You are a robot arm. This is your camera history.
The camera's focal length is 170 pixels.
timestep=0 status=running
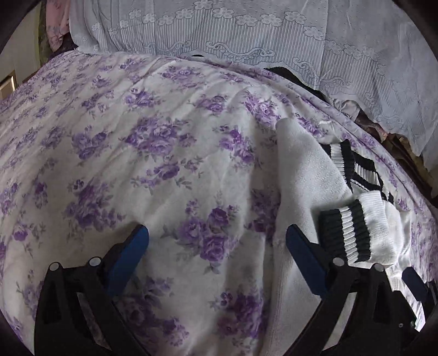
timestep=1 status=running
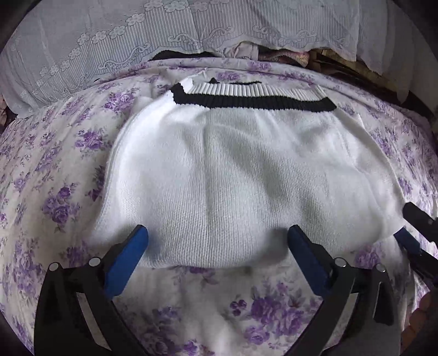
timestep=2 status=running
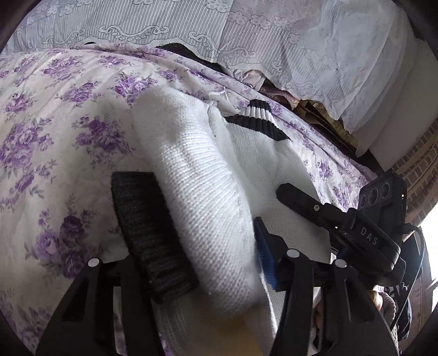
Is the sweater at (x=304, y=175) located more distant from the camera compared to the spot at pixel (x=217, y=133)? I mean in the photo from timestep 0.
No
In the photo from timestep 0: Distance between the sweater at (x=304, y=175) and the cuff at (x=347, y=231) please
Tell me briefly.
About 7.4 cm.
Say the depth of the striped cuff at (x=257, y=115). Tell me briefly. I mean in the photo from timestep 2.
Looks like 19.6 cm.
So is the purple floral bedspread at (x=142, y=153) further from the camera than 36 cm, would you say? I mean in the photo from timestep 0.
No
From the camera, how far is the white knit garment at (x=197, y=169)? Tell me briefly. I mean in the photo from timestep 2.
Close to 8.9 cm.
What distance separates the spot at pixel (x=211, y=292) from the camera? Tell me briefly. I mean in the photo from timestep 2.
7.0 cm or so.
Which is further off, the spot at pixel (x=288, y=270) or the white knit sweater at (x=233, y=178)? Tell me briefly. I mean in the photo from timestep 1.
That would be the white knit sweater at (x=233, y=178).
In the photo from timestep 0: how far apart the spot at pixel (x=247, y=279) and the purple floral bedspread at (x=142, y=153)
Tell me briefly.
It comes to 13.9 cm.
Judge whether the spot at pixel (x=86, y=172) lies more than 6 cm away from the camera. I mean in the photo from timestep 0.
Yes
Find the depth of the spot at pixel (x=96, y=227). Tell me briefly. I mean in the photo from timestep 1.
10.7 cm or so.
